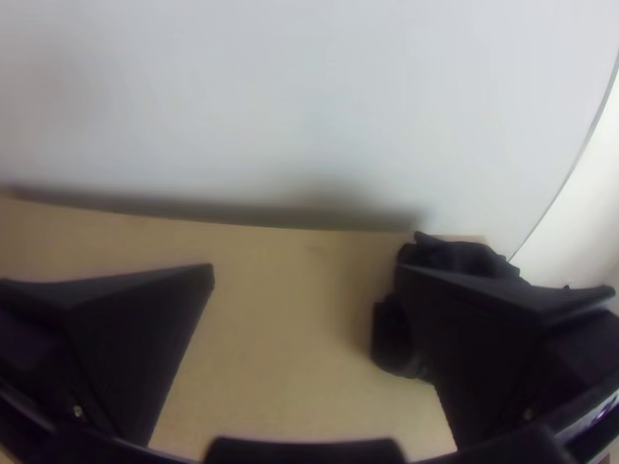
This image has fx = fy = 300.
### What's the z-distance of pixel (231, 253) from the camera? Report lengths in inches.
approximately 16.8 in

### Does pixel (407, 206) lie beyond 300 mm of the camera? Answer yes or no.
yes

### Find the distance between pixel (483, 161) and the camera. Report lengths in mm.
approximately 500 mm

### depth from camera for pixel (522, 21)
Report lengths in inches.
approximately 11.1 in

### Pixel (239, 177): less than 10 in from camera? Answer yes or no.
no

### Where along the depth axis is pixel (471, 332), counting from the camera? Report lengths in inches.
approximately 2.5 in

